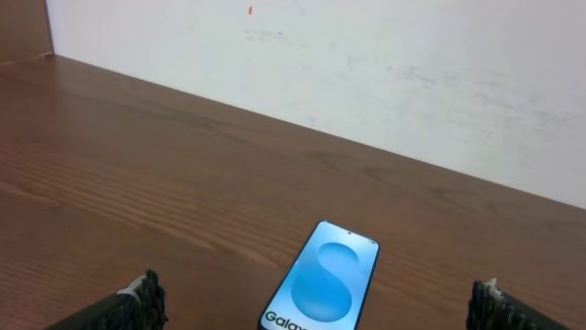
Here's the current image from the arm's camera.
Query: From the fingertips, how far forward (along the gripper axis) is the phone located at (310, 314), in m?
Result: around 0.130 metres
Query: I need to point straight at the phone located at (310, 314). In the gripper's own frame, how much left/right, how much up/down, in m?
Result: 0.007 metres left, 0.146 metres down
